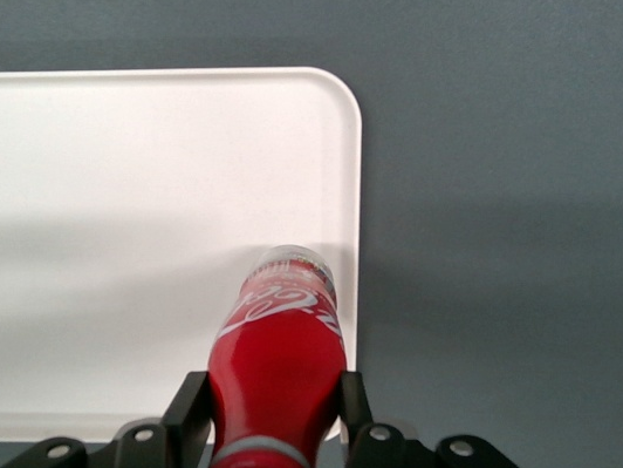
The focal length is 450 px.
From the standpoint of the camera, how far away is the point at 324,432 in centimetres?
13.4

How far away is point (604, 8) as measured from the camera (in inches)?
10.94

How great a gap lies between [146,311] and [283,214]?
0.123 metres

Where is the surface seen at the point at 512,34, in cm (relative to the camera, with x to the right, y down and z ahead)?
(12.3, -12.2, 28.0)

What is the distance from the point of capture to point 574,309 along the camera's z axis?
1.078ft

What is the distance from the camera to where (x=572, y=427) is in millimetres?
354

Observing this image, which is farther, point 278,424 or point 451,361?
point 451,361

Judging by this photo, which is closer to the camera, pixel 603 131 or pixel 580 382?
pixel 603 131

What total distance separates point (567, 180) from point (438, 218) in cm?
8.8

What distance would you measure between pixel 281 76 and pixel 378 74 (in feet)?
0.200

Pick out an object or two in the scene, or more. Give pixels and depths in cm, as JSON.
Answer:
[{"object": "coke bottle", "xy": [274, 380], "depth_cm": 13.3}, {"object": "tray", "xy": [93, 228], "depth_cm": 30.5}]

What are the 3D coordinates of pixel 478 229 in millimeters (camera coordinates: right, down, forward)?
(114, -3, 312)

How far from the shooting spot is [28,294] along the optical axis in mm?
316

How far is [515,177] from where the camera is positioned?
30.3 centimetres

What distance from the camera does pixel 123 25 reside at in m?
0.275

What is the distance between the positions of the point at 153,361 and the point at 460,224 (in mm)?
242

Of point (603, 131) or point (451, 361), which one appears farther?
point (451, 361)

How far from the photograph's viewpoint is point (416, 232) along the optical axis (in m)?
0.312
